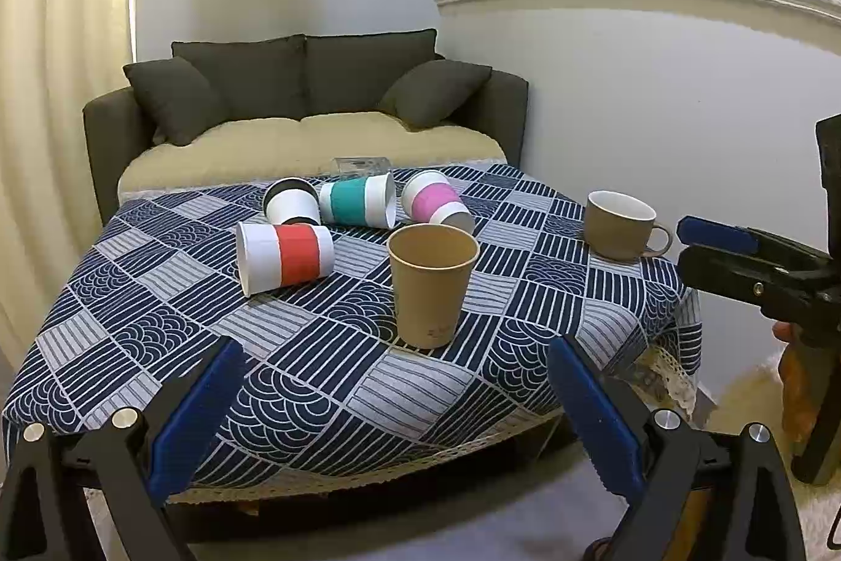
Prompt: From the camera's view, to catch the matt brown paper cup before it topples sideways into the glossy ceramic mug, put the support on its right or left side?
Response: Right

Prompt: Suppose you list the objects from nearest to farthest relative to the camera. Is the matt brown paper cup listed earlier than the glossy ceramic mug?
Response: Yes

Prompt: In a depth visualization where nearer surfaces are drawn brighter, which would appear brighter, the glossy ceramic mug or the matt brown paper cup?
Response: The matt brown paper cup

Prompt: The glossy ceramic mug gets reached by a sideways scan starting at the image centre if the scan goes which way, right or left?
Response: Right

